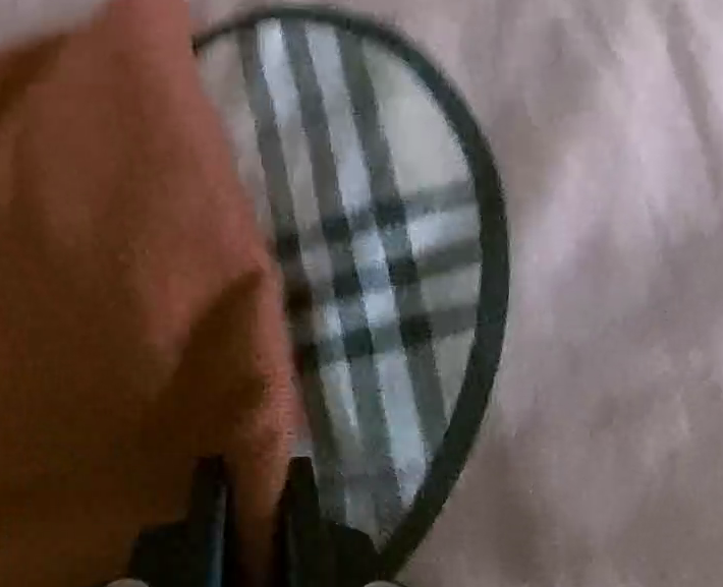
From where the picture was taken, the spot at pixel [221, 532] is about 9 centimetres away.
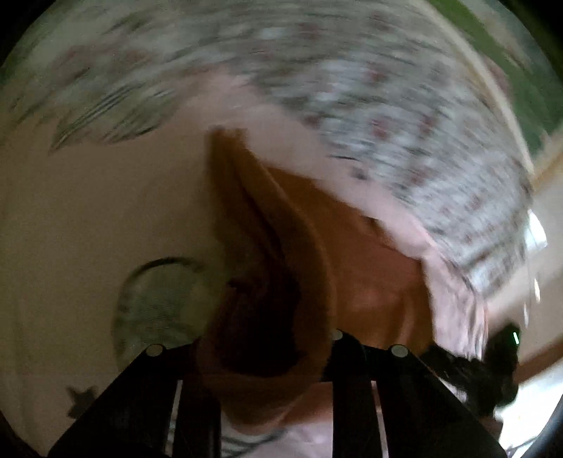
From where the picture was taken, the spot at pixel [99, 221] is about 15 centimetres away.
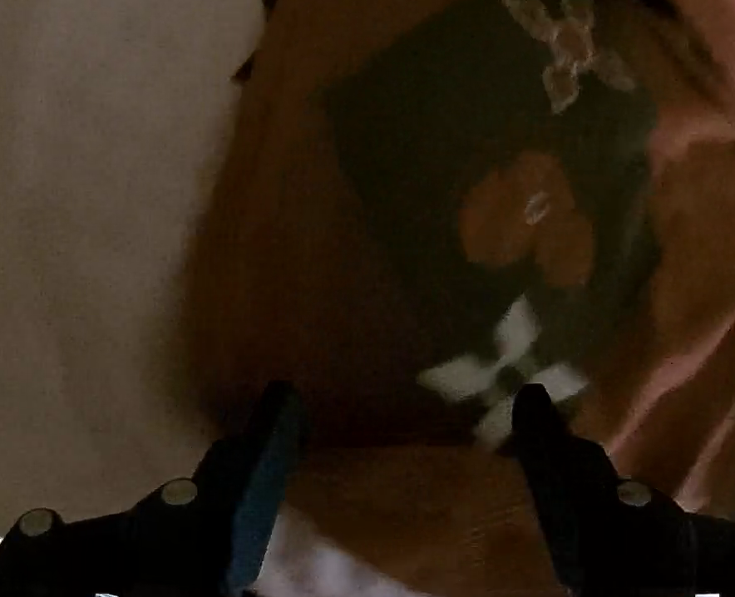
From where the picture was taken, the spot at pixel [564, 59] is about 16 centimetres away.
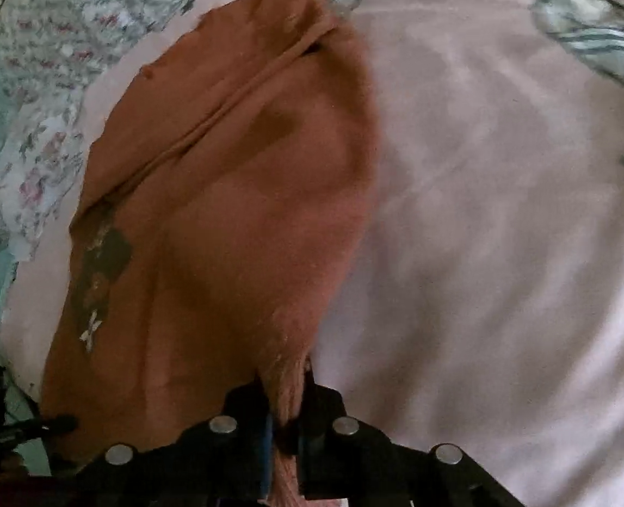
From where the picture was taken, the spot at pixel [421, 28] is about 20 centimetres away.
